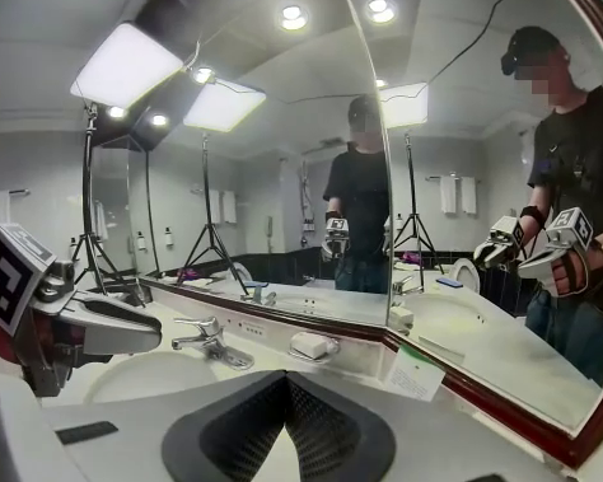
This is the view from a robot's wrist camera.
Prompt: closer one? the surface at [157, 223] / the surface at [266, 385]
A) the surface at [157, 223]
B) the surface at [266, 385]
Response: B

Prompt: closer one? the surface at [361, 270] / the surface at [304, 260]
A) the surface at [361, 270]
B) the surface at [304, 260]
Response: A

Prompt: closer one? the surface at [467, 290] / the surface at [382, 312]
A) the surface at [382, 312]
B) the surface at [467, 290]
Response: A

Prompt: What's the depth to the surface at [307, 153]?
A) 1643mm
B) 2400mm
Response: B

